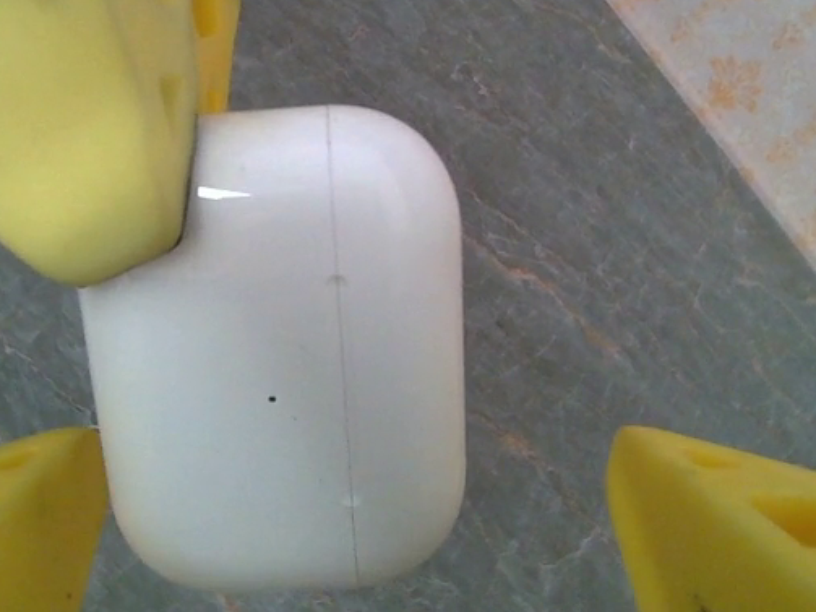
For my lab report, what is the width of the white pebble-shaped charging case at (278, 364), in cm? 4
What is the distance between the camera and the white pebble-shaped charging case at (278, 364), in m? 0.07
